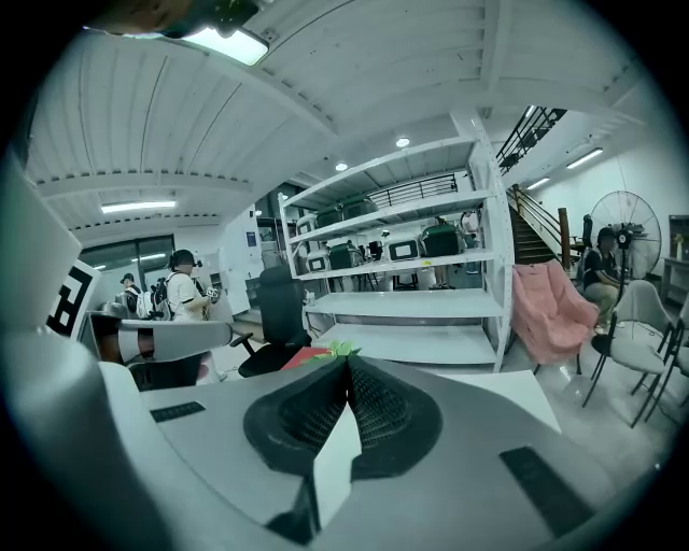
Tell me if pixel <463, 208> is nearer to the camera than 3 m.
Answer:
yes
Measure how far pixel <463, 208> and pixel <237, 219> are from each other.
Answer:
5.26 m
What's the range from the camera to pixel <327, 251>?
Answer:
1.76 m
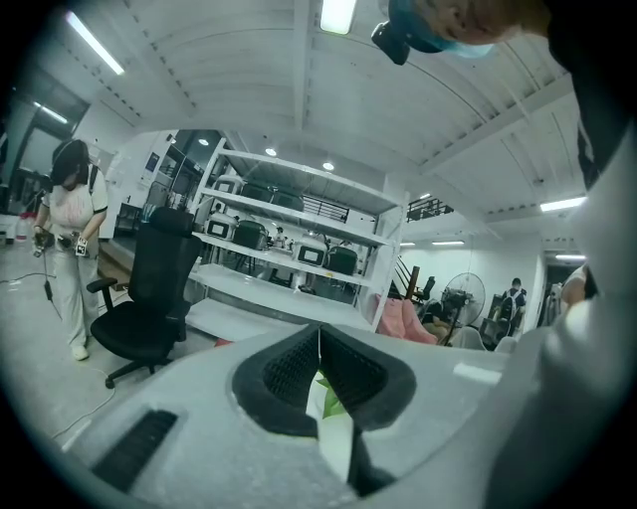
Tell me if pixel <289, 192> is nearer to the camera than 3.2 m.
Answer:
yes
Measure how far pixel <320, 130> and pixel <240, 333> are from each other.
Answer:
2.75 m
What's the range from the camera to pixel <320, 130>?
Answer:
1.80 m
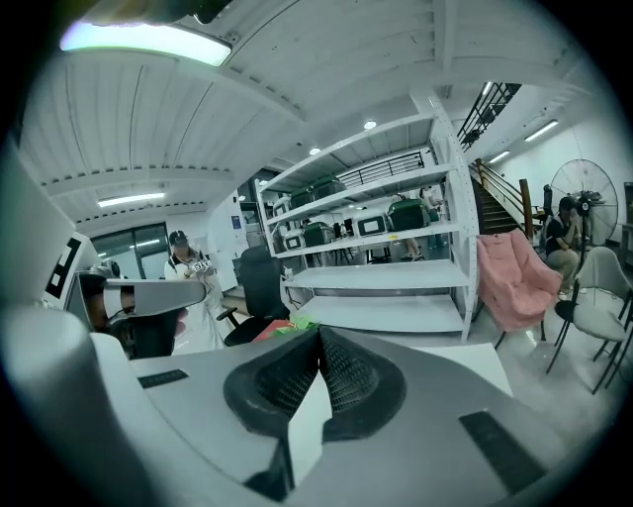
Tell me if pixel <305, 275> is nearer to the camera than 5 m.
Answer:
yes
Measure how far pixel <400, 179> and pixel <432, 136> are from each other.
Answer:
0.86 m
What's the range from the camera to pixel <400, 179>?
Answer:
0.93 m
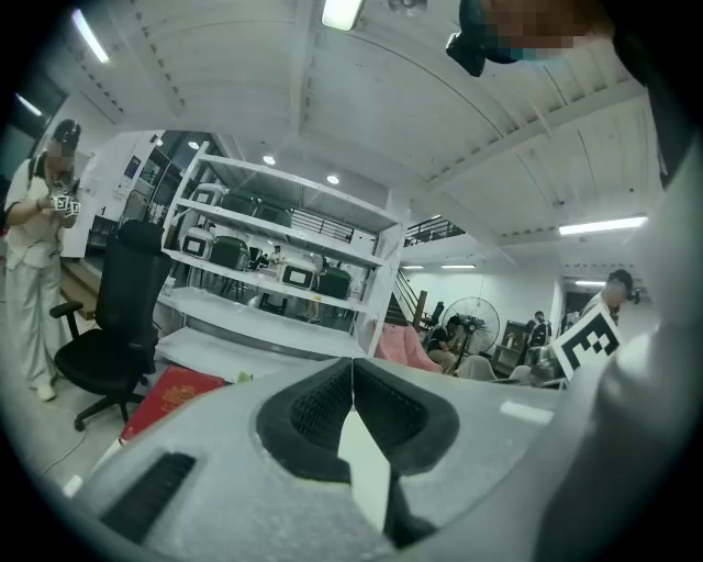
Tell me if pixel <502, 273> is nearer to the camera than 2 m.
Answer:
no
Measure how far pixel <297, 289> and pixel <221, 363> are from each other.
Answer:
1.05 m
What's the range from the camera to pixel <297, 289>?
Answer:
1.22 m
